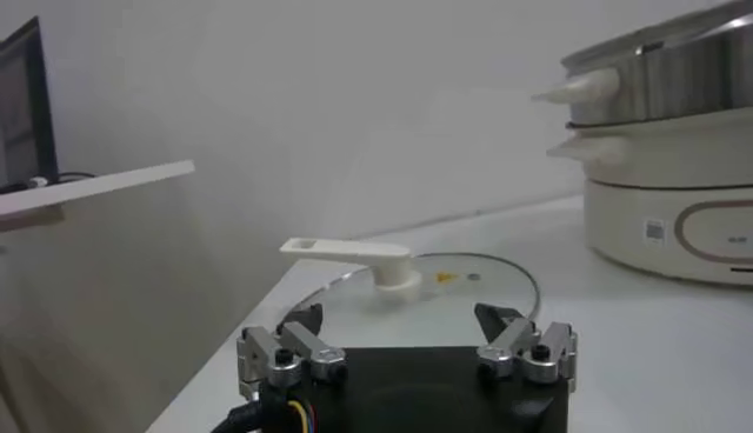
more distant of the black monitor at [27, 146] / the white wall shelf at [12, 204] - The black monitor.
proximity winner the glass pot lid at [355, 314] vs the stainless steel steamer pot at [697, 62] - The stainless steel steamer pot.
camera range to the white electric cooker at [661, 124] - 311 millimetres.
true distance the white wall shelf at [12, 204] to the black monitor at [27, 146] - 361 millimetres.
